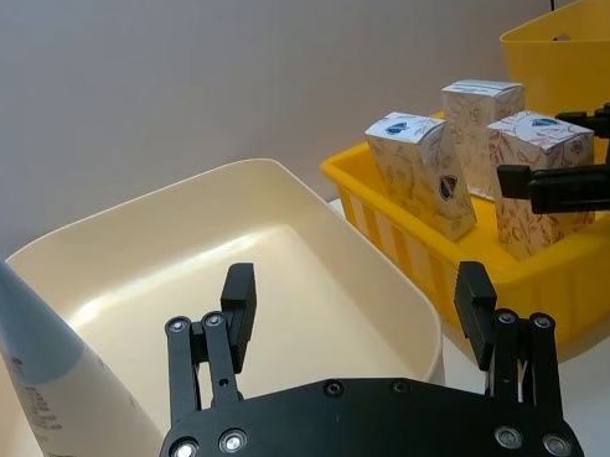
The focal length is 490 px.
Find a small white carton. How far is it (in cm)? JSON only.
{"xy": [413, 150], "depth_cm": 34.8}
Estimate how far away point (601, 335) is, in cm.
27.9
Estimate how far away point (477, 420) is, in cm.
11.7
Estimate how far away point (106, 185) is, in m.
0.439
